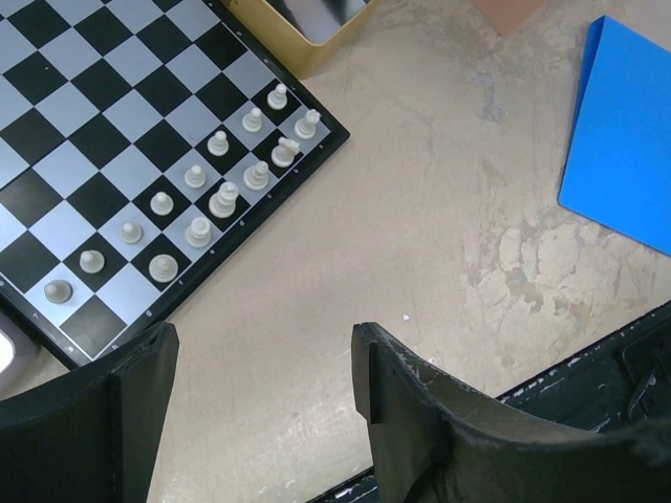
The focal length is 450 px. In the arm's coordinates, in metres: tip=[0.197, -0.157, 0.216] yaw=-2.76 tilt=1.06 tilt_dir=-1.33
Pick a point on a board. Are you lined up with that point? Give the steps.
Board: pixel (36, 110)
Spot straight below the gripper: (216, 345)
Offset right in the picture ≈ -0.137 m
Offset up in the picture ≈ 0.163 m
Picture right, in the arm's axes = (cos(yaw), sin(yaw)) = (cos(-2.76), sin(-2.76)) = (-0.928, -0.372)
Picture up, in the arm's axes = (-sin(yaw), cos(yaw)) = (0.372, -0.928)
Move = offset right × picture right + offset up × picture up = -0.137 × (-0.928, -0.372) + 0.163 × (0.372, -0.928) = (0.188, -0.100) m
Target = tip + move = (0.197, -0.157) + (0.188, -0.100) = (0.385, -0.257) m
Distance to move = √(0.188² + (-0.100)²) = 0.213 m
Lined up (within 0.02 m)? 0.213 ≥ 0.02, so no
